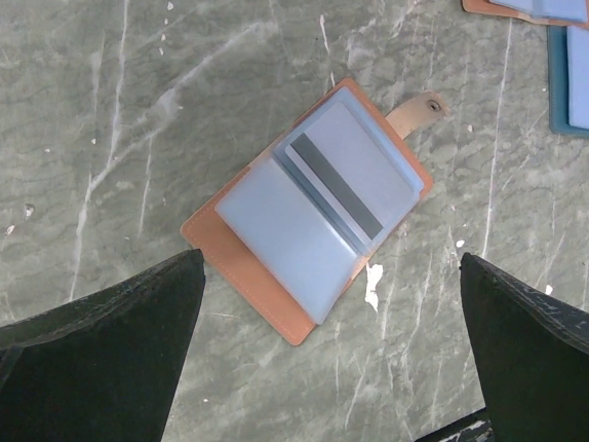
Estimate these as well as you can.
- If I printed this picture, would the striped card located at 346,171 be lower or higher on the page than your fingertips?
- In the picture, the striped card located at 346,171 appears higher than the fingertips.
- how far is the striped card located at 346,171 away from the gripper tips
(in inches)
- The striped card located at 346,171 is 6.2 in away.
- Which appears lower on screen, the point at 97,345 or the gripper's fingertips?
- The point at 97,345 is lower in the camera image.
